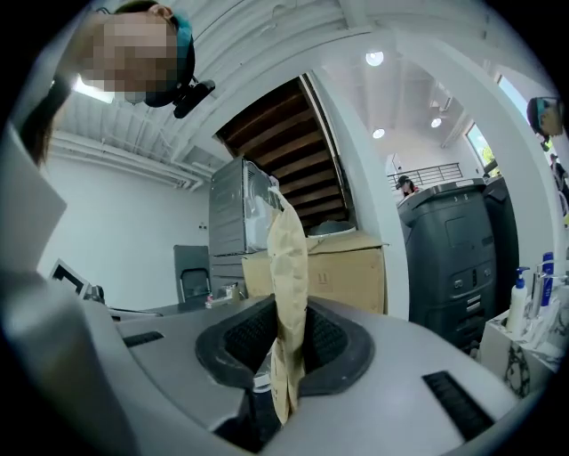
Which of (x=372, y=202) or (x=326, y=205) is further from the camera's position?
(x=326, y=205)

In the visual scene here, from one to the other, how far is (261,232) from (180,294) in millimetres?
1917

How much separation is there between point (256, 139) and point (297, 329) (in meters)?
2.017

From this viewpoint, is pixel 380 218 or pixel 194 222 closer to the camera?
pixel 380 218

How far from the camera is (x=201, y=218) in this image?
2466mm

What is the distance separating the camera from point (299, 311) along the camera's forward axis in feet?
0.256

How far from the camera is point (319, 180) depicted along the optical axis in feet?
6.094

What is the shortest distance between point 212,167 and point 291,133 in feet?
4.721

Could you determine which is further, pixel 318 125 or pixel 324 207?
pixel 324 207

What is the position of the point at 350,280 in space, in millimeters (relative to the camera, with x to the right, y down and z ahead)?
(173, 144, 330)

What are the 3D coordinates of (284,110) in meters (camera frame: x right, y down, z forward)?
(-0.032, -1.360, 1.274)

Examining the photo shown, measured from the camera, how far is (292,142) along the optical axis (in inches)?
62.64

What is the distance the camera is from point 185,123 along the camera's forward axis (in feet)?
4.190

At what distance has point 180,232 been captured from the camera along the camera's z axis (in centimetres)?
204.3

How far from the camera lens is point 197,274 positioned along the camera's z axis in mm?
2007

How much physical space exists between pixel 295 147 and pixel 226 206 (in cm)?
116.5

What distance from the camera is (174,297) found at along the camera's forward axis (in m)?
1.671
